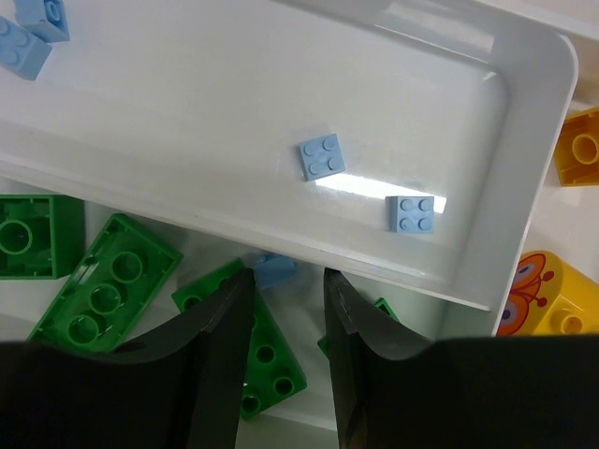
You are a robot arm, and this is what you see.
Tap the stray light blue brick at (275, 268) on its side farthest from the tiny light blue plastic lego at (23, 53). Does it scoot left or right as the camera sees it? Left
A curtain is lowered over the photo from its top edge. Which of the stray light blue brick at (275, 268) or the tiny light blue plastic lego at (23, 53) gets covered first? The tiny light blue plastic lego
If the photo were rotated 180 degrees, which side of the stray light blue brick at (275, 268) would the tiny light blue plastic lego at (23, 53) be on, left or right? Right
